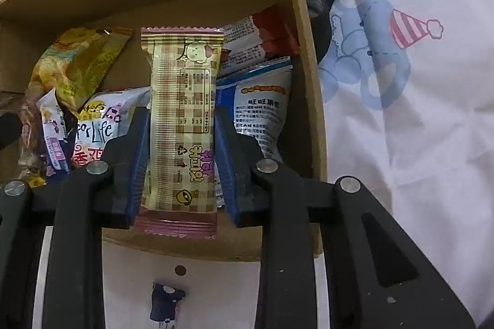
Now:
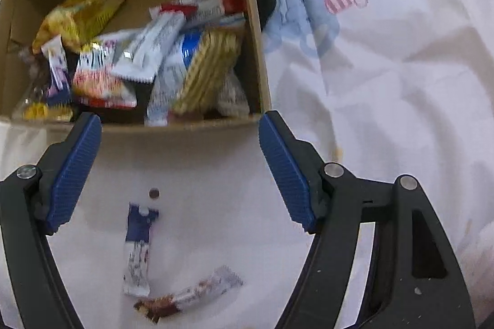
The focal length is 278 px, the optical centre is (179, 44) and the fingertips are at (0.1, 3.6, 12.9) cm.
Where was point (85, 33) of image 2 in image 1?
[84, 84]
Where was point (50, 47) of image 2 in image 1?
[43, 107]
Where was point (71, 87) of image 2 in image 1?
[71, 167]
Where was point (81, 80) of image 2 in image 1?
[82, 159]
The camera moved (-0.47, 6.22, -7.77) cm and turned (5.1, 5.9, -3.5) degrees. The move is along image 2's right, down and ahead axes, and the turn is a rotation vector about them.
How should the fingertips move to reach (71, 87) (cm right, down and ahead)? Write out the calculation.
Match in image 1: (71, 167)
Lens distortion: too large to triangulate
Depth by eye ~ 24.6 cm
Right of the camera ~ -10.1 cm
Down from the camera ~ 4.1 cm
From the fingertips = (right, down, depth) - fingertips = (-10.1, 4.1, 24.6) - (0.1, 3.6, 12.9) = (-10.2, 0.5, 11.7) cm
Is that point where the fingertips would close? no
